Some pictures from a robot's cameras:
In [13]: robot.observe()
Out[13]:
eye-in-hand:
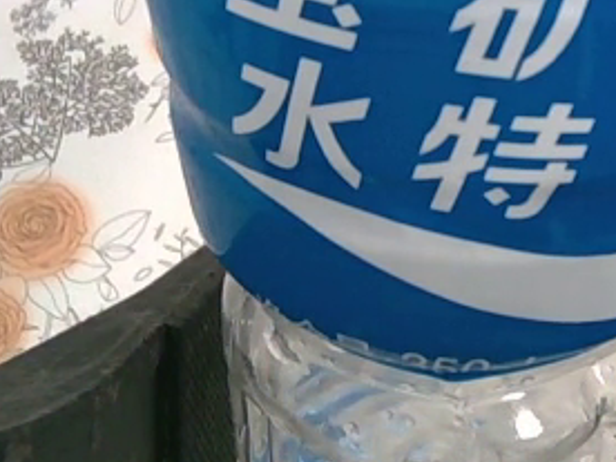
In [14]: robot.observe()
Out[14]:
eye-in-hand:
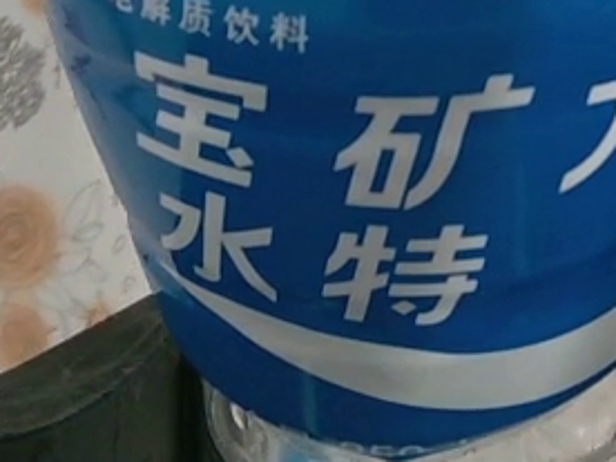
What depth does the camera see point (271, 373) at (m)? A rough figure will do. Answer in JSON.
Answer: {"answer_m": 0.07}
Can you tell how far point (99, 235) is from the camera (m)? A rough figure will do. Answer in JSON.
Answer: {"answer_m": 0.37}
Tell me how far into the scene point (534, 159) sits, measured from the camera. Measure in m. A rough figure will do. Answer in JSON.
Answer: {"answer_m": 0.06}
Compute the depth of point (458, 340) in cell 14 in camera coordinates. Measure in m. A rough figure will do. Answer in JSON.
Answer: {"answer_m": 0.07}
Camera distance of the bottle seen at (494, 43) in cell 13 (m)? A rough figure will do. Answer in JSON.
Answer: {"answer_m": 0.05}
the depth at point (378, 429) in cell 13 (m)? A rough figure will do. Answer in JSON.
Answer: {"answer_m": 0.09}
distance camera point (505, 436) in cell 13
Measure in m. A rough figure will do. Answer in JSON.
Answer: {"answer_m": 0.09}
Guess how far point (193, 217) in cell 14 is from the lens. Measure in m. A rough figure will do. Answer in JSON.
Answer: {"answer_m": 0.07}
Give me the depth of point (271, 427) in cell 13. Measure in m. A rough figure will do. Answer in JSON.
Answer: {"answer_m": 0.10}
